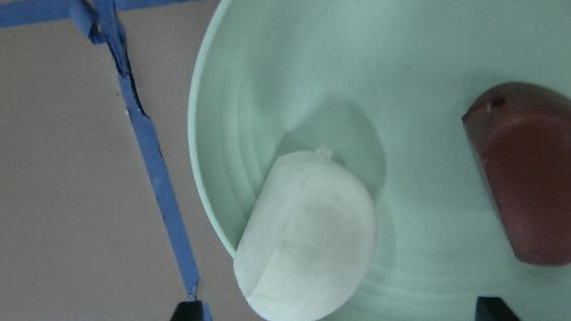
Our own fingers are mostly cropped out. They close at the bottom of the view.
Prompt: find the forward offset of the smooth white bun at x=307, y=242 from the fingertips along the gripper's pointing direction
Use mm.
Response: ~8 mm.

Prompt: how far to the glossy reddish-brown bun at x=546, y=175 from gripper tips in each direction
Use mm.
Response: Right 64 mm / up 49 mm / back 7 mm.

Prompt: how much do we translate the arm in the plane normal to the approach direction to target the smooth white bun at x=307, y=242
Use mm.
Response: Left 10 mm / up 23 mm.

